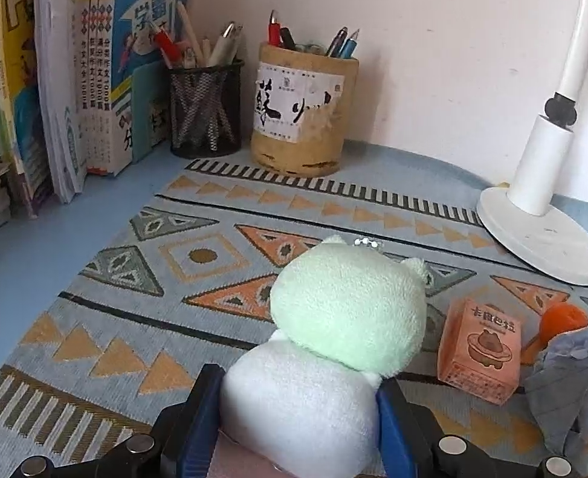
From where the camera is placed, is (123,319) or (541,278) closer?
(123,319)

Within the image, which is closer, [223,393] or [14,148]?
[223,393]

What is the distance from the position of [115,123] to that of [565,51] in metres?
0.47

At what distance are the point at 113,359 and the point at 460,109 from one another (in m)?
0.40

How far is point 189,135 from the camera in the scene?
0.36 meters

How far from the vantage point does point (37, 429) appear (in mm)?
119

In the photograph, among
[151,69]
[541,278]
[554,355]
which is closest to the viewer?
[554,355]

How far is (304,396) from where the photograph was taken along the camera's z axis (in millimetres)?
96

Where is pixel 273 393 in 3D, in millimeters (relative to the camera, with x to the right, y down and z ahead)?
(-6, 44, 100)

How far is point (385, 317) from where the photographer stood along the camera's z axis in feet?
0.35

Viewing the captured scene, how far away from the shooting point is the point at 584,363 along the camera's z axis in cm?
12.9

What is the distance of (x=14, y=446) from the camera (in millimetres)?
109

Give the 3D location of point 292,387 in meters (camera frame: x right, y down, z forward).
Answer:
(0.000, 0.042, 0.099)

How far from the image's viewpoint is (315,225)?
28.2 cm

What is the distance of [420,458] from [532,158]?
34.9 cm

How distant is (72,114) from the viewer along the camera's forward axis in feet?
0.86

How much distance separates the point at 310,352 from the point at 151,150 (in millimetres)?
336

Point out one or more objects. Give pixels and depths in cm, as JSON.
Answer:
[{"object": "plush dango toy", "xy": [315, 358], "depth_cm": 11.0}, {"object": "small orange box", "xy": [481, 351], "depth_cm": 16.5}]
